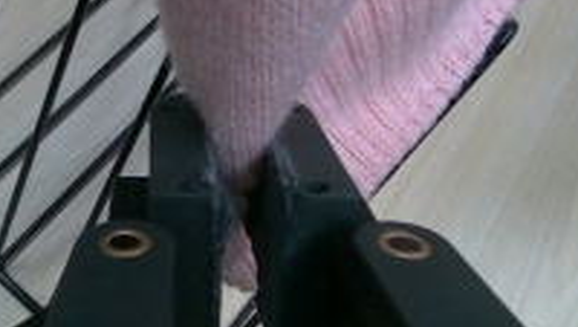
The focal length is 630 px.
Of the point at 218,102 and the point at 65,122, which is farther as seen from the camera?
the point at 65,122

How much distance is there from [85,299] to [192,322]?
0.025 m

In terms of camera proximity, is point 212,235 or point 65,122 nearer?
point 212,235

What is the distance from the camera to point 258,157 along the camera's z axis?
98 mm

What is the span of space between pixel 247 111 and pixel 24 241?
0.692 feet

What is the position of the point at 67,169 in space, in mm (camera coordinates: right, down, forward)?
(-104, 3, 286)

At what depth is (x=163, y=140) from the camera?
0.092m

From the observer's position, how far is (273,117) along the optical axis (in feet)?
0.306

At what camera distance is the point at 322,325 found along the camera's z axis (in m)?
0.088

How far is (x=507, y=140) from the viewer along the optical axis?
13.73 inches

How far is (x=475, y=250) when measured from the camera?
32.1 centimetres

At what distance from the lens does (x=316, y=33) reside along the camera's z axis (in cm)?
8.4

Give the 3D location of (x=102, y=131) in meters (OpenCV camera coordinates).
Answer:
(-0.091, -0.015, 0.297)

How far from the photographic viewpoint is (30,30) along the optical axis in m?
0.307

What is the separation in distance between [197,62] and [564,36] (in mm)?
347

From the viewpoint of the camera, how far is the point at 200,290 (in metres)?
0.084

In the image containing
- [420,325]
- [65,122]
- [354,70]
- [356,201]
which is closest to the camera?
[420,325]

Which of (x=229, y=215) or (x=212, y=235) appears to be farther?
(x=229, y=215)

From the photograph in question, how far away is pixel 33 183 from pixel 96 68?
6.9 centimetres

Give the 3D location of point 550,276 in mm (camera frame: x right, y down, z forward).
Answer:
(119, 51, 326)

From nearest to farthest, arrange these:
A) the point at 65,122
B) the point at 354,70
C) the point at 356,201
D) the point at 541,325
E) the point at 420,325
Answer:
the point at 420,325 < the point at 356,201 < the point at 354,70 < the point at 65,122 < the point at 541,325

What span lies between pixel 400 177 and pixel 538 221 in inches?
2.74
